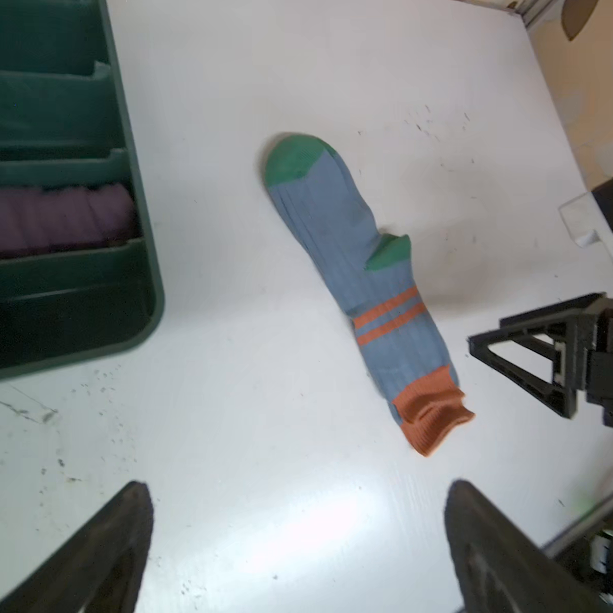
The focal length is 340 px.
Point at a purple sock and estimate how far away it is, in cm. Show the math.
Location: (36, 222)
Edge pixels: (33, 186), (39, 254)
Size in pixels = √((39 - 33)² + (254 - 186)²) = 68 px
Actual size ≈ 4.2 cm
Depth = focal length × actual size / size in pixels = 340 × 4.2 / 68 = 21.0 cm
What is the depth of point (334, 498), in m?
0.304
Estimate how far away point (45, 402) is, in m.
0.245
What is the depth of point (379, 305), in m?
0.353
